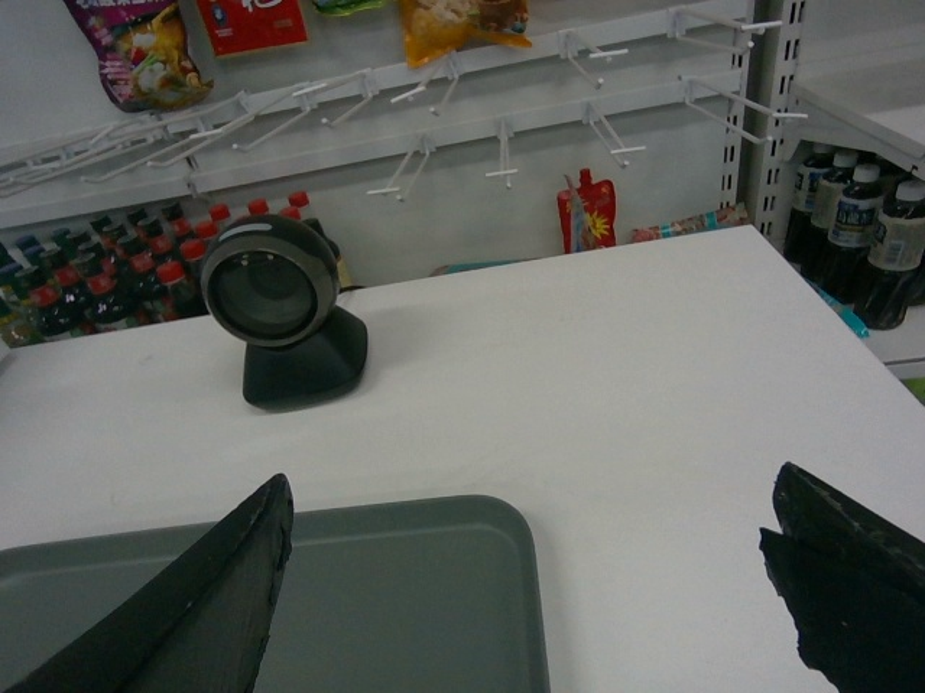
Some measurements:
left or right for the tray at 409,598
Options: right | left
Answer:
left
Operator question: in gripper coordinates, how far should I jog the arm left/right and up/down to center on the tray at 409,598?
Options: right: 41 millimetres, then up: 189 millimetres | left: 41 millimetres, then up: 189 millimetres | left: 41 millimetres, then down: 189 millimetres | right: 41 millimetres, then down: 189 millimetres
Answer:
left: 41 millimetres, then down: 189 millimetres
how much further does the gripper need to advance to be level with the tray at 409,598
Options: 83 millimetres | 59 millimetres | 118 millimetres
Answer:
118 millimetres
